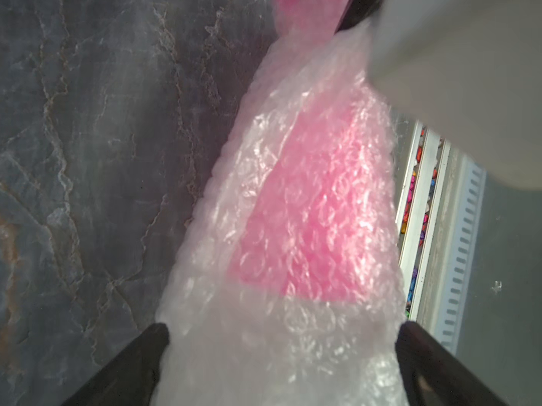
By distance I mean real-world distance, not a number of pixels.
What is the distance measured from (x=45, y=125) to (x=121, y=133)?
0.118 feet

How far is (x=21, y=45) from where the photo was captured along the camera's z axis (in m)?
0.137

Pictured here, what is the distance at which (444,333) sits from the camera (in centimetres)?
27.9

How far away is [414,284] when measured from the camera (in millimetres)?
261

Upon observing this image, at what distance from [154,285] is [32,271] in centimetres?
6.2

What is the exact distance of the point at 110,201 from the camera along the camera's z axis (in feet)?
0.511

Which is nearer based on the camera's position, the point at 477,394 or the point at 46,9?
the point at 477,394

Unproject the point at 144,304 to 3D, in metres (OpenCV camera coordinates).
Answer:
(-0.079, 0.059, 0.166)

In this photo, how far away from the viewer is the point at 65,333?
0.151m

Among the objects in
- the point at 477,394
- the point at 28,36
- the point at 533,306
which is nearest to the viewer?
the point at 477,394

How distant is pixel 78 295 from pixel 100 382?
0.106 meters

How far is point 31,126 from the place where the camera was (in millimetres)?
140

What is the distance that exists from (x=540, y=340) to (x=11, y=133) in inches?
24.10

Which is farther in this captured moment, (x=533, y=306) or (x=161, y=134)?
(x=533, y=306)

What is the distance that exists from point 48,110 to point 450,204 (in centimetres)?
35.1

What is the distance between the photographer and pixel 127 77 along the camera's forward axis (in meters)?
0.156

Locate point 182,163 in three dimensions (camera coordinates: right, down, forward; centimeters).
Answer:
(-5.8, -2.5, 17.0)

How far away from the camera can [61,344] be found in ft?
0.495

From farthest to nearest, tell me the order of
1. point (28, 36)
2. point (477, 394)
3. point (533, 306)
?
point (533, 306), point (28, 36), point (477, 394)

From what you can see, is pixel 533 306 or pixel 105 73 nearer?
pixel 105 73

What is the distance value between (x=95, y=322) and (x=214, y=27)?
191 mm

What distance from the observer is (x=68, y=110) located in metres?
0.146

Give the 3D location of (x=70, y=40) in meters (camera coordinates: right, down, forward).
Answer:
(-0.113, -0.086, 0.144)
